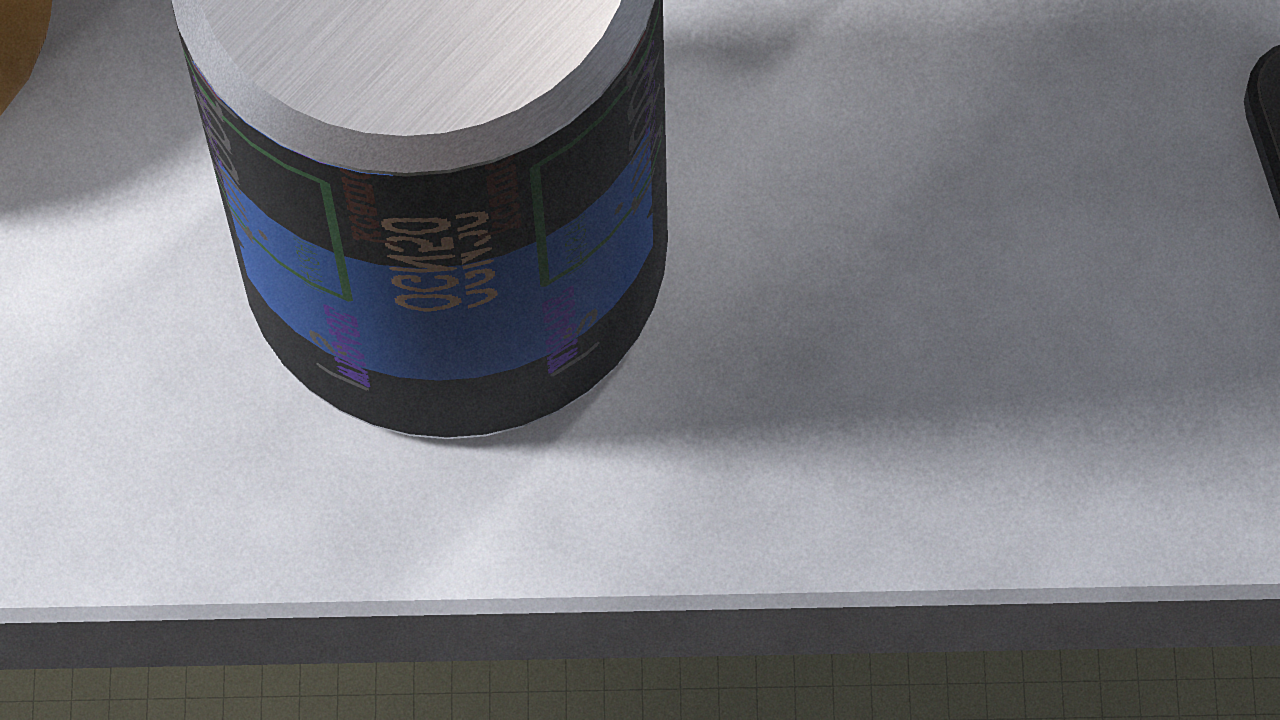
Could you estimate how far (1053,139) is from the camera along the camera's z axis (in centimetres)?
69.2

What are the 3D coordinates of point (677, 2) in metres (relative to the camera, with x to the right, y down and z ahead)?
(0.007, -0.064, 0.704)

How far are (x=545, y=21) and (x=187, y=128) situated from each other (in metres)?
0.135

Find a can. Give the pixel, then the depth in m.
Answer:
(439,195), 0.581 m

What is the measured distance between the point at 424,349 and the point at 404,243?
4.0cm

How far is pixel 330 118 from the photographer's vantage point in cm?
57.2

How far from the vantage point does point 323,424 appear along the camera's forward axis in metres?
0.672

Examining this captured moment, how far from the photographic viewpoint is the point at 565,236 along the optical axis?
1.999 ft

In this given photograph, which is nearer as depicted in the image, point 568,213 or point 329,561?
point 568,213

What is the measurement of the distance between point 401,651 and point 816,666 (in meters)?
0.917

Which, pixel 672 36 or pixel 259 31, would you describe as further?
pixel 672 36

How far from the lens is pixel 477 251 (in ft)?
1.969

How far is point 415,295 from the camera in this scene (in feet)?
2.010

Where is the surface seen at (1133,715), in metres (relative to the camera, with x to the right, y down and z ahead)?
(0.198, 0.142, 1.573)

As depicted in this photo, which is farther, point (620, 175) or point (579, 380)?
point (579, 380)

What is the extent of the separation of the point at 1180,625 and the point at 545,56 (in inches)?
6.63

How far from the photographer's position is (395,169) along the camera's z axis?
573 mm

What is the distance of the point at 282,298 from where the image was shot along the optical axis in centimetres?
63.8
